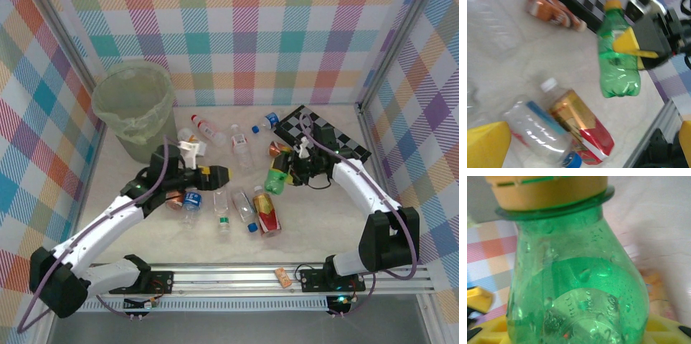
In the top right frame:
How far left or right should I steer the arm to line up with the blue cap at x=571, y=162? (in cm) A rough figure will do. 4 centimeters left.
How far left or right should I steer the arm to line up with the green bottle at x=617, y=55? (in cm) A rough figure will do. 4 centimeters right.
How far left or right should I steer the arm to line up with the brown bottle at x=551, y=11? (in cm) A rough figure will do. 10 centimeters left.
